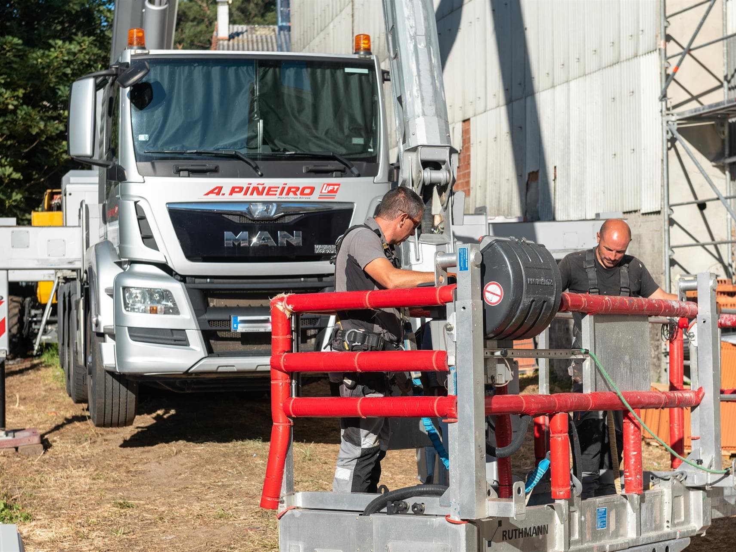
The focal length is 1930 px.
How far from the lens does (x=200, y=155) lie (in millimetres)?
15077

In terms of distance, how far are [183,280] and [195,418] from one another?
18.6 ft

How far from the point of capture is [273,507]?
8.45 metres

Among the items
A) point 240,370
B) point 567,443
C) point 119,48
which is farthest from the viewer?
point 119,48

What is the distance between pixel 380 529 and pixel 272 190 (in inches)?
298

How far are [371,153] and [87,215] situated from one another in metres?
4.42

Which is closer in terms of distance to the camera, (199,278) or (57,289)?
(199,278)

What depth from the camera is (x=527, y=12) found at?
1134 inches

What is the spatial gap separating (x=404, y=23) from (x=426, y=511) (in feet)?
30.9

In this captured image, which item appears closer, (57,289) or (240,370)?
(240,370)

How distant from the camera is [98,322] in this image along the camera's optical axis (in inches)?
619

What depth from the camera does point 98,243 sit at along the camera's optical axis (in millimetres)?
16897

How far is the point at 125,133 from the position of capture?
594 inches

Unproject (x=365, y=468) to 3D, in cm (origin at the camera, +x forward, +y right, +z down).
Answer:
(959, -1, 96)

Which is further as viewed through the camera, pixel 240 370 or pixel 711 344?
pixel 240 370

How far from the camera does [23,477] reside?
49.2 feet

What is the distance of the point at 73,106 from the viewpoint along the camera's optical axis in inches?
589

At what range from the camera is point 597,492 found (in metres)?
10.2

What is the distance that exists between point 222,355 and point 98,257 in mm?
1680

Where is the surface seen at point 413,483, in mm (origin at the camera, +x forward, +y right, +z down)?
(14604, 343, 1572)

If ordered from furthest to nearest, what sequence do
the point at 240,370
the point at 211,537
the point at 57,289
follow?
the point at 57,289 > the point at 240,370 > the point at 211,537

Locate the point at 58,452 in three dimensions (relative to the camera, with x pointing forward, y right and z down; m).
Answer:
(17.00, -2.73, 1.56)

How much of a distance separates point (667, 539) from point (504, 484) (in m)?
0.97
